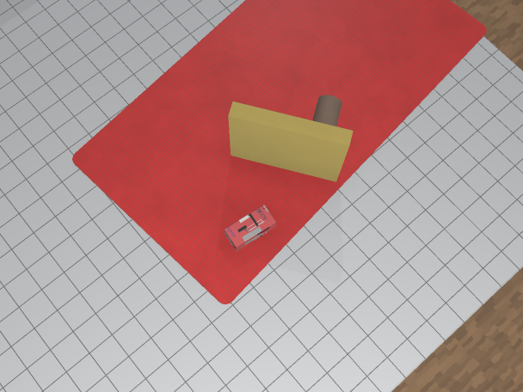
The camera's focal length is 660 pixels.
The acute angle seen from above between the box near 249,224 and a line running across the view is 33°.
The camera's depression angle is 71°.
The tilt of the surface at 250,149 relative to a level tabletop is 90°.
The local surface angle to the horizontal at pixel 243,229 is 0°.
